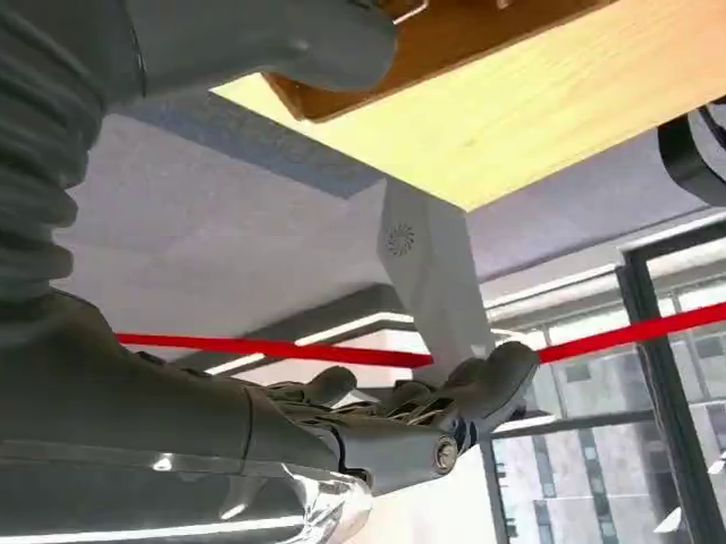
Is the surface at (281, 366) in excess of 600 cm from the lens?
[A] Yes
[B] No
[B]
